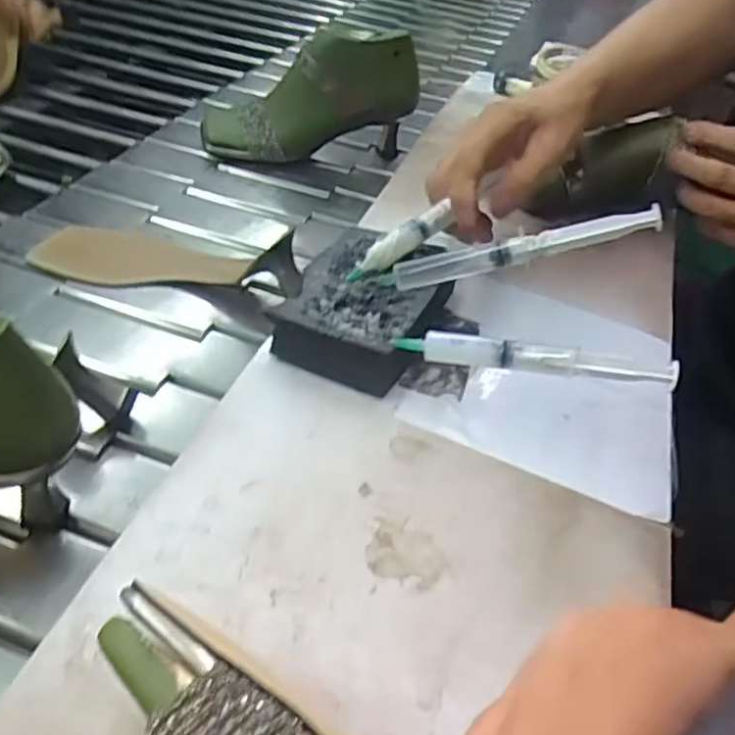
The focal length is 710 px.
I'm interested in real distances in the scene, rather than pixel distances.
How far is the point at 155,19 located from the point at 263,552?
1.095 metres

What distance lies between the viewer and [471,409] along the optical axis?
0.417 metres

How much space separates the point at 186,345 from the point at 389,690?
0.310m

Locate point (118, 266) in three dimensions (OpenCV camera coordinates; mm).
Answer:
(-202, -82, 576)

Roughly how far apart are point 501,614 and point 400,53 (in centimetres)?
58.3

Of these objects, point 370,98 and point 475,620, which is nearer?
point 475,620

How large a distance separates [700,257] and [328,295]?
1.414 ft

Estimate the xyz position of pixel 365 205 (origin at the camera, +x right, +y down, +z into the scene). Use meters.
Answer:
(-0.002, -0.160, 0.703)

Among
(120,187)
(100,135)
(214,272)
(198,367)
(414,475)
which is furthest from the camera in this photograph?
(100,135)

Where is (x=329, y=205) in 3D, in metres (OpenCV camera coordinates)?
(-0.038, -0.163, 0.715)

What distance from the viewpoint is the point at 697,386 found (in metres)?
0.747

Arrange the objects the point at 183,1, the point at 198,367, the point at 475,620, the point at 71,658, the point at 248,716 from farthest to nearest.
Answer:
the point at 183,1
the point at 198,367
the point at 475,620
the point at 71,658
the point at 248,716

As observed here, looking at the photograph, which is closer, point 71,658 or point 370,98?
point 71,658

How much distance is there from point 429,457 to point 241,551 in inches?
4.54

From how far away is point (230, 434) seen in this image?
0.385 meters

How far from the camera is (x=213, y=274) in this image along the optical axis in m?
0.571

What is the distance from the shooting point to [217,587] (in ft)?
1.028

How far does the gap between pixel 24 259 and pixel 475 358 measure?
0.390m

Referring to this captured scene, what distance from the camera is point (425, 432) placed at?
398 millimetres

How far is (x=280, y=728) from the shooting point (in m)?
0.196

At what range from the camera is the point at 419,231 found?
46.8 cm

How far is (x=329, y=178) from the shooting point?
0.736 meters

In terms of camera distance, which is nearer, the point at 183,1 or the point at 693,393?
the point at 693,393
